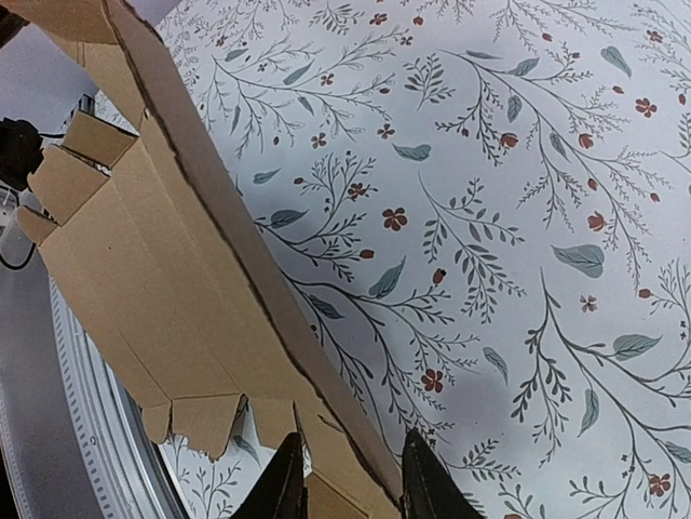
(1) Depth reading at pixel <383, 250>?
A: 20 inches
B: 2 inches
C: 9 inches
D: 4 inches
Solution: C
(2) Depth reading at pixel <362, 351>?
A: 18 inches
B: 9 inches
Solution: B
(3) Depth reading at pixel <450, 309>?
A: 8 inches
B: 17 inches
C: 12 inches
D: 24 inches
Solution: A
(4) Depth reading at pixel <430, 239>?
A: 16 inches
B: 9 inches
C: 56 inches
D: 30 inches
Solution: B
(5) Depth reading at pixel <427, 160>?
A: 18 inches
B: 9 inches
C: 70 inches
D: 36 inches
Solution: B
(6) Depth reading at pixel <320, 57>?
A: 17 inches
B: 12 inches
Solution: B
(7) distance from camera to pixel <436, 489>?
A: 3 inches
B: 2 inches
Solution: A
